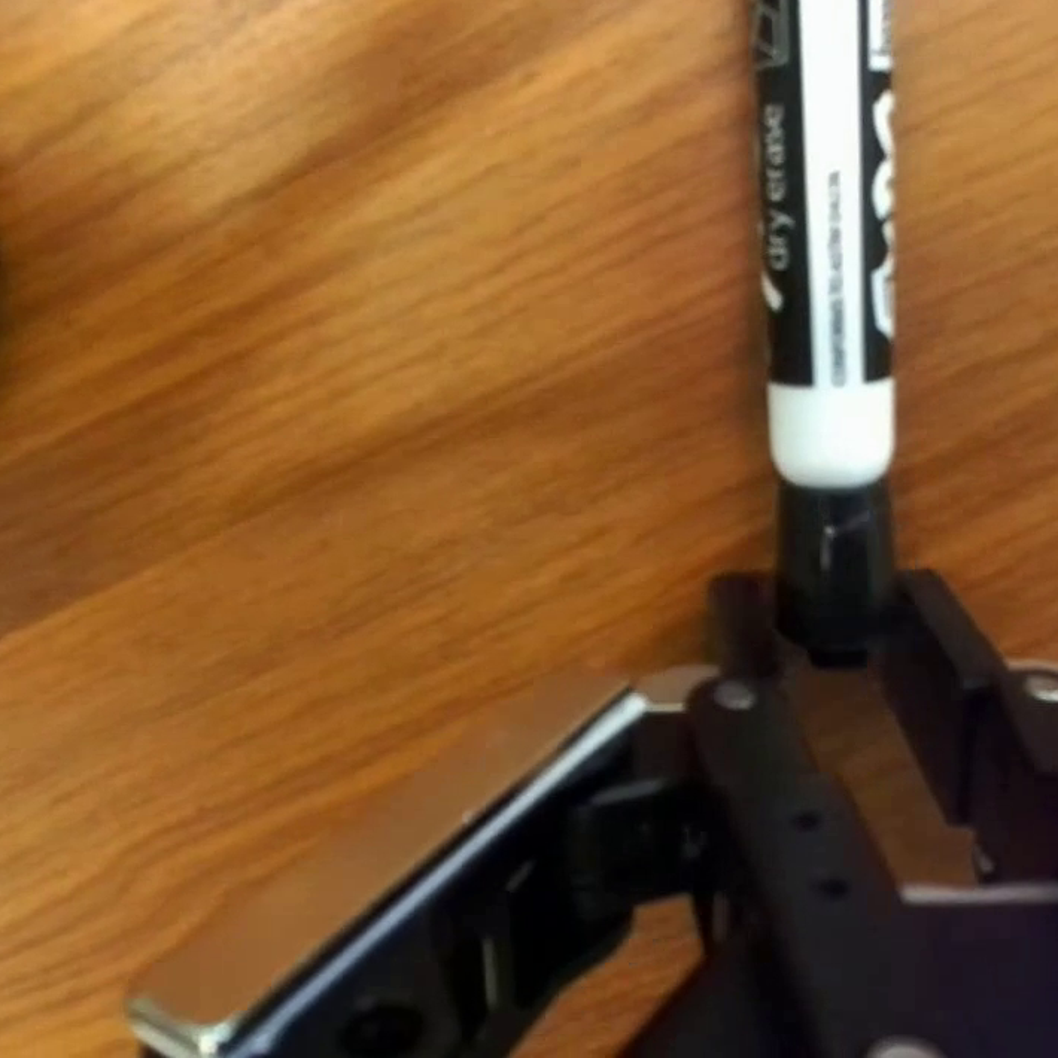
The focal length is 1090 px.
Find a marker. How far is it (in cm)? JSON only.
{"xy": [841, 236], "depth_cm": 14.4}
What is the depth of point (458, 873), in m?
0.098
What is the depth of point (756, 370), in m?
0.170
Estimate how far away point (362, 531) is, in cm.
18.0
